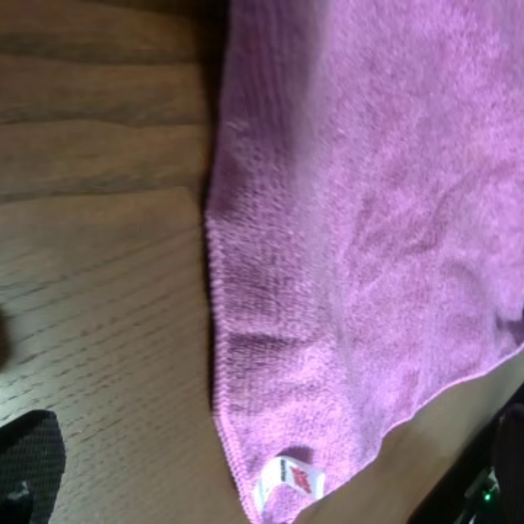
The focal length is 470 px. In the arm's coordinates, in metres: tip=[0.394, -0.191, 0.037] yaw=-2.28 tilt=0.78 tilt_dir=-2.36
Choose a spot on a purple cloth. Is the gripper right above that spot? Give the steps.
Purple cloth: pixel (401, 101)
Going straight down, the gripper lands at: (141, 327)
Offset right in the picture ≈ 0.103 m
Offset up in the picture ≈ 0.046 m
Picture right, in the arm's axes = (cos(yaw), sin(yaw)) = (cos(-2.28), sin(-2.28)) = (-0.651, -0.759)
Picture up, in the arm's axes = (-sin(yaw), cos(yaw)) = (0.759, -0.651)
Move = offset right · picture right + offset up · picture up = 0.103 · (-0.651, -0.759) + 0.046 · (0.759, -0.651) = (-0.032, -0.108) m
Goal = tip + move = (0.394, -0.191) + (-0.032, -0.108) = (0.362, -0.299) m
Distance to move = √((-0.032)² + (-0.108)²) = 0.113 m
Lined up (within 0.02 m)? 0.113 ≥ 0.02, so no
